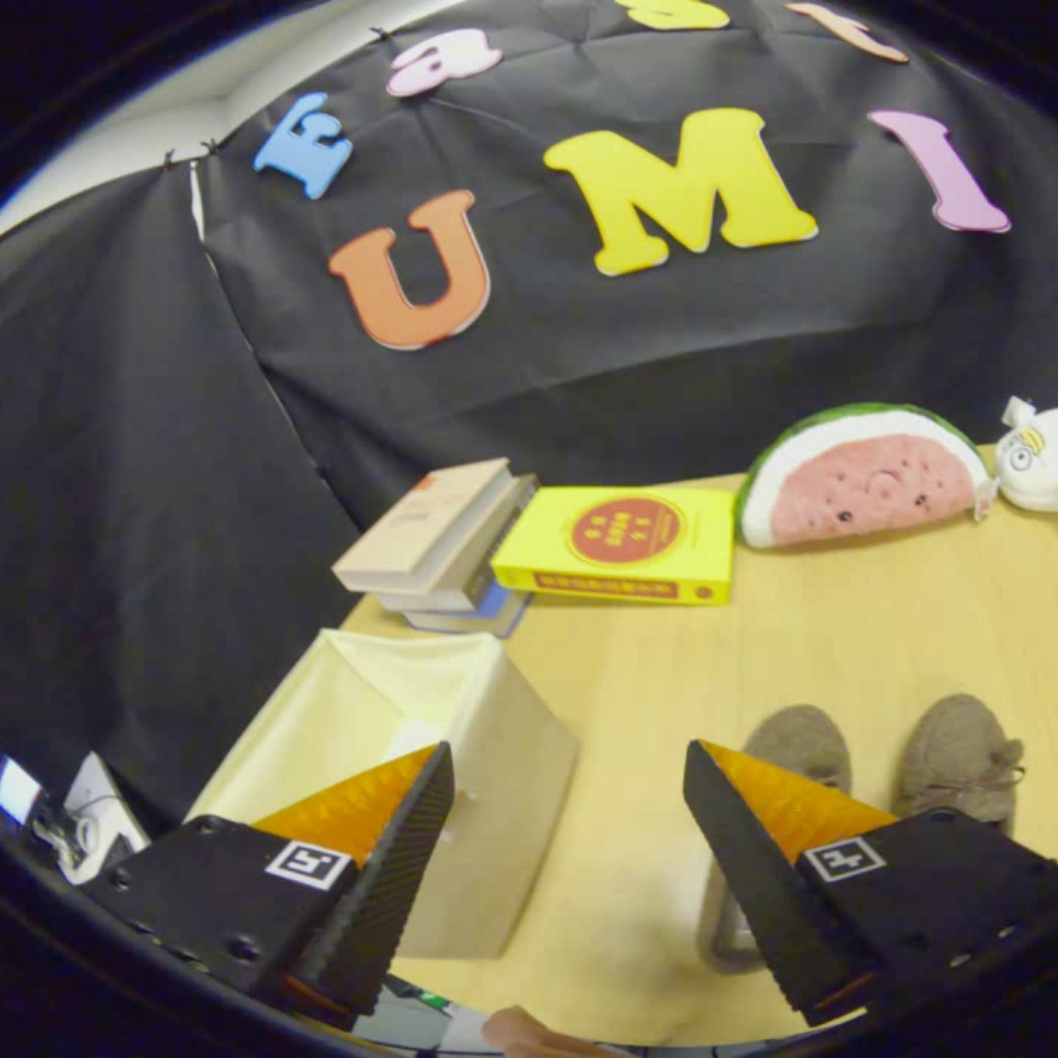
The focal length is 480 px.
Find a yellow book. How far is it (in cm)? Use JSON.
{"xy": [603, 541], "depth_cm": 52.1}
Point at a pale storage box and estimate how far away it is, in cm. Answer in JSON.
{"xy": [381, 695], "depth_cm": 39.2}
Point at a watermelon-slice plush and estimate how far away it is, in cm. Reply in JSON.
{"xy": [870, 468], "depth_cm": 42.2}
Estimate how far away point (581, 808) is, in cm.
31.6
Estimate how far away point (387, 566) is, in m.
0.524
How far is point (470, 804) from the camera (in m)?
0.221
